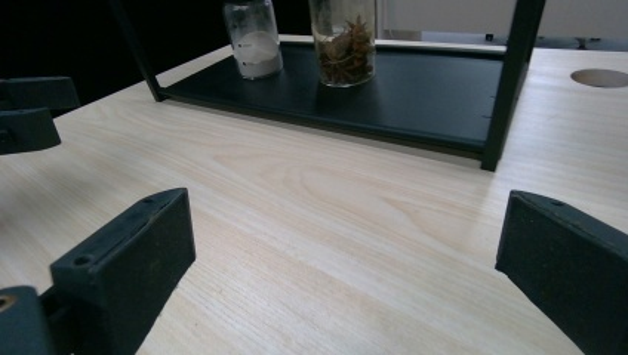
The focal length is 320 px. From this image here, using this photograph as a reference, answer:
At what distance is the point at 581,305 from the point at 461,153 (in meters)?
0.187

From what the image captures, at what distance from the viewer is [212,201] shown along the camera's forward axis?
0.236 meters

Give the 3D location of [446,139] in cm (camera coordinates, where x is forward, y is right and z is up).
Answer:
(23.6, 9.8, 2.8)

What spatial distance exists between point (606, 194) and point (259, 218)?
0.216m

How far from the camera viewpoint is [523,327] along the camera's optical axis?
140 mm

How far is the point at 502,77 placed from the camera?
0.185 meters

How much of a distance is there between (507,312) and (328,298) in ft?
0.273

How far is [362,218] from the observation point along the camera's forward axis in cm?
20.4

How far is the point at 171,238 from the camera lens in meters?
0.071

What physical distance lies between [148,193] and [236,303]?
0.138 metres

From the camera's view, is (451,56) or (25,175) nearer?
(25,175)

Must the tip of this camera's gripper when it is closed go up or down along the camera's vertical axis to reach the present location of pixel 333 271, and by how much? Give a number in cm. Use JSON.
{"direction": "down", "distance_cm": 4.5}

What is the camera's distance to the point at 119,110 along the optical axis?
0.405 metres

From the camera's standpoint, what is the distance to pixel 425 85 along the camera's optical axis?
329 mm

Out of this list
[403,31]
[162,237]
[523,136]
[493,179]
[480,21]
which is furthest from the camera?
[403,31]

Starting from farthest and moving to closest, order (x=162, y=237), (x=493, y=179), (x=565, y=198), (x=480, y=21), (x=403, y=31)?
(x=403, y=31) → (x=480, y=21) → (x=493, y=179) → (x=565, y=198) → (x=162, y=237)

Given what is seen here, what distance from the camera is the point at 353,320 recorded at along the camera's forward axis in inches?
6.01

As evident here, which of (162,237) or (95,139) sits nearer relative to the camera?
(162,237)

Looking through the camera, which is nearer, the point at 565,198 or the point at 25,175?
the point at 565,198

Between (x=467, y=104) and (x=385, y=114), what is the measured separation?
0.073 m

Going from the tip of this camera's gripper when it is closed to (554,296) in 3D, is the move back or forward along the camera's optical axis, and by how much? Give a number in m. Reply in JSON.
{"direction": "back", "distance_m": 0.037}

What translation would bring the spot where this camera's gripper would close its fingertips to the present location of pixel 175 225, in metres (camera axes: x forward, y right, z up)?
(-0.039, -0.040, -0.004)

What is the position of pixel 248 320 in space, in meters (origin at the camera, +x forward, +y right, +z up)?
(0.159, -0.032, -0.071)

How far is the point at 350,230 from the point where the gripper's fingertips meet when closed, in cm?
9.0

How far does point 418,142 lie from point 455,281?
0.130m

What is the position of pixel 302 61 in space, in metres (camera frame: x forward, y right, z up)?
(0.434, -0.014, 0.157)

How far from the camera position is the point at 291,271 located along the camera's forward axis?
0.179 metres
